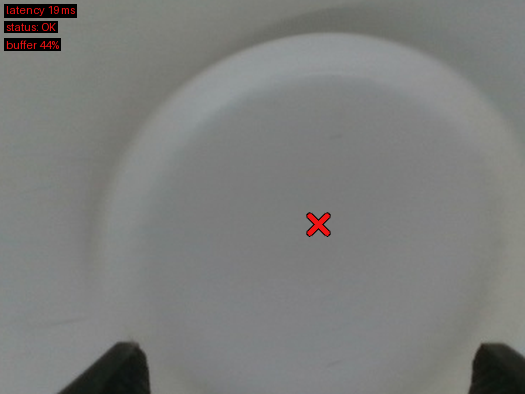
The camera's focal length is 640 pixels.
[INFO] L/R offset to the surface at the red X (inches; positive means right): 0.5
